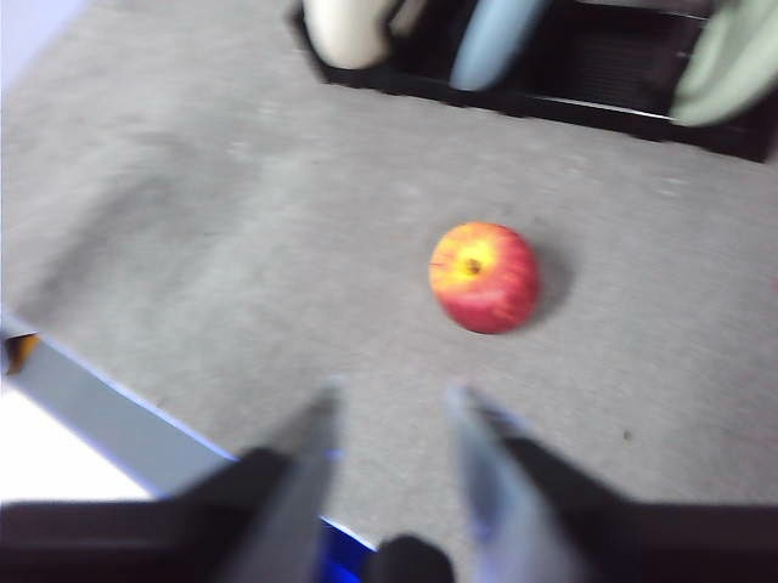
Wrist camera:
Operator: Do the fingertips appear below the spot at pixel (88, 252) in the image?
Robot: Yes.
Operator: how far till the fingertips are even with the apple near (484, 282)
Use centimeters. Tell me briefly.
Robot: About 19.9 cm along the axis.
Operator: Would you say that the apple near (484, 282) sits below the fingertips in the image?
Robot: No.
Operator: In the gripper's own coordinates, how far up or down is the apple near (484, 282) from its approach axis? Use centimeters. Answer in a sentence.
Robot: Move the gripper 4.5 cm down.
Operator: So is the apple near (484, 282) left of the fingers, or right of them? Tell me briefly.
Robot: Confirmed: right.
